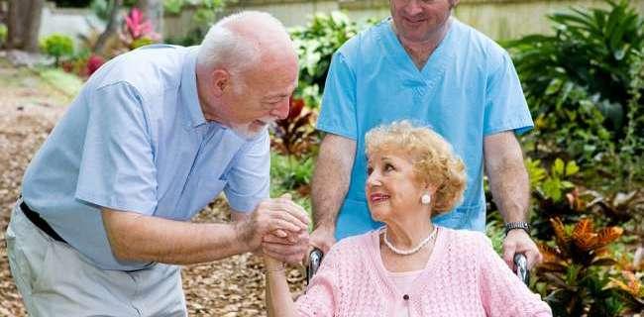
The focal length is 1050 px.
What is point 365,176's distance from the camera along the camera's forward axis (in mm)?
3703

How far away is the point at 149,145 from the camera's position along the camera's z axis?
8.75 feet

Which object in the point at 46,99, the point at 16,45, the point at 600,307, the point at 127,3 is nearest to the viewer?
the point at 600,307

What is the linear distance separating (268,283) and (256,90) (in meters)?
0.61

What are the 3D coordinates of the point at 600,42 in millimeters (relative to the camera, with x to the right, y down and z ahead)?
(2375, -991, 8930)

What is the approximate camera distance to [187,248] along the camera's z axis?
2.57 m

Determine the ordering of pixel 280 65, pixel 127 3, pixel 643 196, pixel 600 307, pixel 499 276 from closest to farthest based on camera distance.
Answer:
pixel 280 65, pixel 499 276, pixel 600 307, pixel 643 196, pixel 127 3

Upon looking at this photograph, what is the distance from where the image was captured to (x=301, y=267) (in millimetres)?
5809

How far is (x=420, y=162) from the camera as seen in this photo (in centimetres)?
317

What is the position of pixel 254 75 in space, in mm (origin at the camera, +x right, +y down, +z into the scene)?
(-171, -208, 2637)

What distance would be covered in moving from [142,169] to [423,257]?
3.32 ft

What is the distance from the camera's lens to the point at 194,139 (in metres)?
2.84

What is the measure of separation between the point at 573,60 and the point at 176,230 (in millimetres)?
6870

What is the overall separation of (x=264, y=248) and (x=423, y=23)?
4.10 ft

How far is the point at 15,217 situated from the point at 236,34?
942 millimetres

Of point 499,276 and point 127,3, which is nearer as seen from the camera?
point 499,276

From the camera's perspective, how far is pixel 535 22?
11789 millimetres

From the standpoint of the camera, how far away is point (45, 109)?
13.1m

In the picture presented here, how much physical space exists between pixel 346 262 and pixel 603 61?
6103 millimetres

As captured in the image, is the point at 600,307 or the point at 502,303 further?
the point at 600,307

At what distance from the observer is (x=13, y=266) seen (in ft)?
10.1

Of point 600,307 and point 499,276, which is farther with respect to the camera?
point 600,307

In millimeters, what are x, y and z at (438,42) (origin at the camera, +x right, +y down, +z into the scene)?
(410, -410, 3697)
